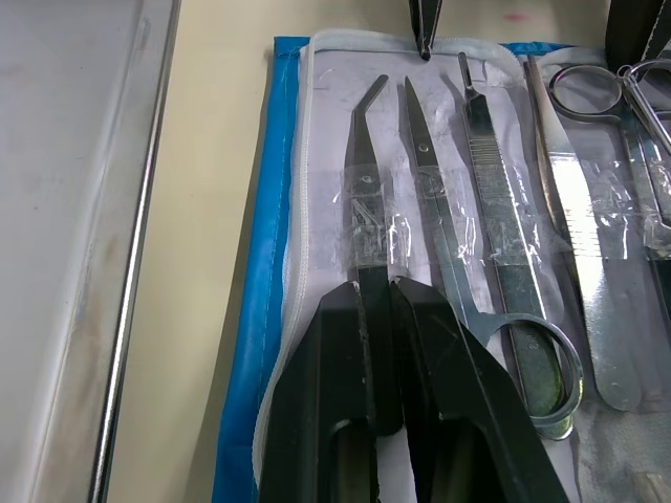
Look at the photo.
> Could you estimate how far the surface at (68,278) is from the camera? In cm, please.
12.3
> between the surface at (324,87) and the surface at (567,439) which is further from camera
surface at (324,87)
> camera to the surface at (105,44) longer than camera to the surface at (593,130)?
yes
> From this vantage point, how far off is the surface at (416,59)? In cm, please.
15.6
> If you stretched a string from the surface at (324,87) straight to the surface at (68,278), how long would it be? In cm, please.
10.6
> What is the distance between the camera and the surface at (185,292)? In cm, please.
11.9
> For the log: distance between the surface at (567,439) and the surface at (105,44)? In cm, please.
22.1
